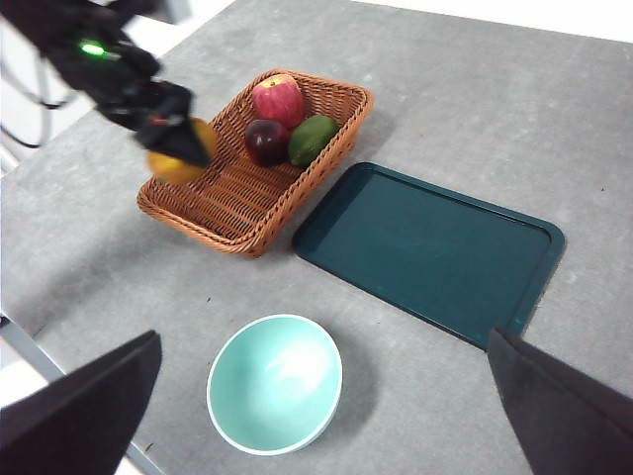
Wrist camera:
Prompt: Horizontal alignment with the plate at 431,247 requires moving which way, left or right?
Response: right

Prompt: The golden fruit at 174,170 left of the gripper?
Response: yes

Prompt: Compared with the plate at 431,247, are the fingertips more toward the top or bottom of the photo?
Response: bottom

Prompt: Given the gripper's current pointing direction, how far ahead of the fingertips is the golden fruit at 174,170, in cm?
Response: around 35.2 centimeters

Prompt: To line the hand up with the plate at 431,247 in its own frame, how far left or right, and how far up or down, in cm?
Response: right 11.8 centimeters, then down 11.7 centimeters

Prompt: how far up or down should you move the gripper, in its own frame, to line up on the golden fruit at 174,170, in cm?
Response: down 3.2 centimeters

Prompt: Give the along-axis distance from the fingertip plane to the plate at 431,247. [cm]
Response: around 34.8 centimeters

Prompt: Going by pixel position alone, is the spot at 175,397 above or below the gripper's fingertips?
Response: below

